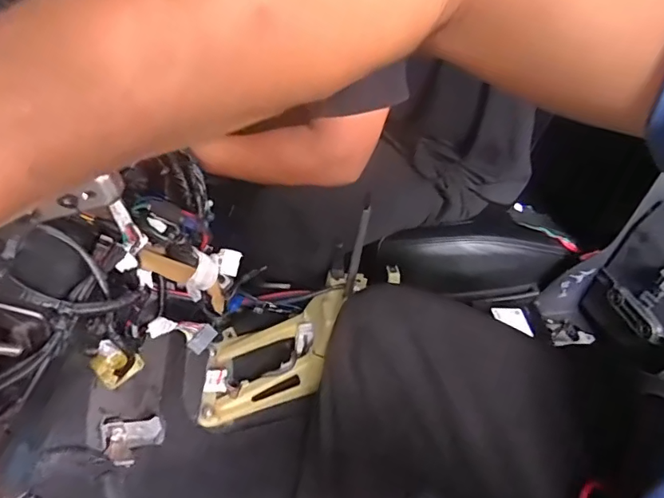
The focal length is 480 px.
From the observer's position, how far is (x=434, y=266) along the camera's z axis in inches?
32.29

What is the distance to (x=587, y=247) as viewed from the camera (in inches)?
37.83

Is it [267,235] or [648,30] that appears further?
[267,235]

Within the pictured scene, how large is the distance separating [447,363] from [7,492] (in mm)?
358

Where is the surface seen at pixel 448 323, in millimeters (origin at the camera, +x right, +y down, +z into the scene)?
(121, 77, 495)

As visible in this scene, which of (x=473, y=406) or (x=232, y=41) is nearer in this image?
(x=232, y=41)

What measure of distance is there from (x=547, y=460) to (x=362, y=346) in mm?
201

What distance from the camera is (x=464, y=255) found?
32.00 inches

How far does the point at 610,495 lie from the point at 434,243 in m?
0.48

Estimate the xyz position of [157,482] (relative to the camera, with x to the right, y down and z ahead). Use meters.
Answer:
(-0.220, 0.294, 0.609)

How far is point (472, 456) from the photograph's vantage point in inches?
16.73

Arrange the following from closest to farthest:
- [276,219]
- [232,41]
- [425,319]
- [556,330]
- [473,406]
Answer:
[232,41] → [473,406] → [425,319] → [276,219] → [556,330]

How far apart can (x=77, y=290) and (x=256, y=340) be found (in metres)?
0.34

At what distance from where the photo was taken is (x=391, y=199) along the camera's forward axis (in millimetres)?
833

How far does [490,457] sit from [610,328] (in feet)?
1.86

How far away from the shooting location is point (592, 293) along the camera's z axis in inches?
34.63

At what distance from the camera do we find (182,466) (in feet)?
2.02

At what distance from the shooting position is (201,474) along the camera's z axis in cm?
62.5

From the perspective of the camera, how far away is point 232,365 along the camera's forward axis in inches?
28.51

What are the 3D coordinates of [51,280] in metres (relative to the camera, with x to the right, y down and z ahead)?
(-0.268, 0.030, 0.463)

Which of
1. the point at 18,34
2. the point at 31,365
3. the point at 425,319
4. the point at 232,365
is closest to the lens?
the point at 18,34

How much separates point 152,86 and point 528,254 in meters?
0.82

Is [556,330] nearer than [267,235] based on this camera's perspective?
No
